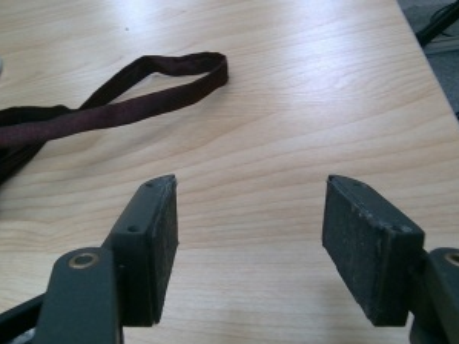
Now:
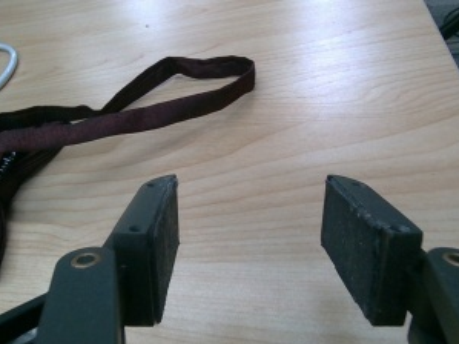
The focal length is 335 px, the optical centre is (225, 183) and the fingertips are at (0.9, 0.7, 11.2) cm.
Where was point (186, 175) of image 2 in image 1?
[159, 168]
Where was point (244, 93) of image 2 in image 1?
[218, 87]
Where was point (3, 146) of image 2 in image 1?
out of view
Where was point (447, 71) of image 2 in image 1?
[413, 57]
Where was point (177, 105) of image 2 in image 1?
[149, 100]
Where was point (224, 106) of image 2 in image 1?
[198, 100]
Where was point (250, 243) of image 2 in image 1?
[223, 230]
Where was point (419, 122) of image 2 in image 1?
[386, 106]
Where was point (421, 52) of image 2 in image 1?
[391, 43]
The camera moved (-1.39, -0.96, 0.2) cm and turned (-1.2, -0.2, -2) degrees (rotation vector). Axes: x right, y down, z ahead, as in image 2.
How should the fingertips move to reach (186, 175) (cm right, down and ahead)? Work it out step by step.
Same point in image 1: (159, 168)
Lens distortion: small
With the camera's turn undone = (159, 168) rotated by (1.2, 0.2, 2) degrees = (161, 159)
Disparity in x = 161 - 186 = -25 px
Pixels from centre = 161 - 225 = -64 px
Depth = (focal length * move right - pixels from centre * move ahead) / disparity = (335 * (-1.39) - (-64) * 0.2) / (-25) = (-465.65 - (-12.8)) / (-25) = -452.85 / (-25) = 18.1 cm
Right of the camera = (x - centre x) * depth / focal length = (186 - 225) * 18.1 / 335 = -2.1 cm
Down from the camera = (y - centre y) * depth / focal length = (175 - 183) * 18.1 / 335 = -0.4 cm
From the fingertips = (right, down, depth) - fingertips = (-2.1, -0.4, 18.1) - (0.9, 0.7, 11.2) = (-3.0, -1.1, 6.9) cm
Between the fingers? no
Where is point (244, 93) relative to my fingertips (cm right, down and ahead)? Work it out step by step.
Same point in image 1: (218, 87)
Lens distortion: small
With the camera's turn undone = (218, 87) rotated by (1.2, 0.2, 2) degrees = (223, 79)
Disparity in x = 223 - 244 = -21 px
Pixels from centre = 223 - 225 = -2 px
Depth = (focal length * move right - pixels from centre * move ahead) / disparity = (335 * (-1.39) - (-2) * 0.2) / (-21) = (-465.65 - (-0.4)) / (-21) = -465.25 / (-21) = 22.2 cm
Right of the camera = (x - centre x) * depth / focal length = (244 - 225) * 22.2 / 335 = 1.3 cm
Down from the camera = (y - centre y) * depth / focal length = (93 - 183) * 22.2 / 335 = -6.0 cm
From the fingertips = (right, down, depth) - fingertips = (1.3, -6.0, 22.2) - (0.9, 0.7, 11.2) = (0.4, -6.7, 11.0) cm
Between the fingers? no
